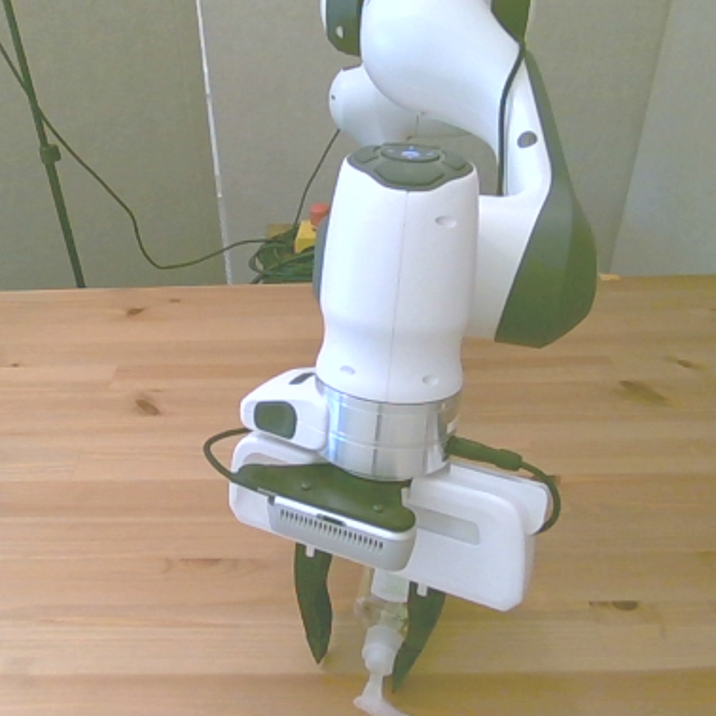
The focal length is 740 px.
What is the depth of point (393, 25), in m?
0.576
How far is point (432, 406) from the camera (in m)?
0.412
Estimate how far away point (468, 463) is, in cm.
43.4
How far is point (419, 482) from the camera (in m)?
0.436
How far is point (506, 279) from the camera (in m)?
0.459
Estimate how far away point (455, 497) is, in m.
0.427
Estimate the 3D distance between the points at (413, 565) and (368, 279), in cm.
18.3
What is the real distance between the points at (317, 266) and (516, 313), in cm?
12.8
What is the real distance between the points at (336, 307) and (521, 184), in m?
0.191
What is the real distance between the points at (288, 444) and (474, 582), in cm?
13.6
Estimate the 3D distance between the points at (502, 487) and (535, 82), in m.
0.307
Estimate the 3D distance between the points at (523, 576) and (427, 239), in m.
0.201
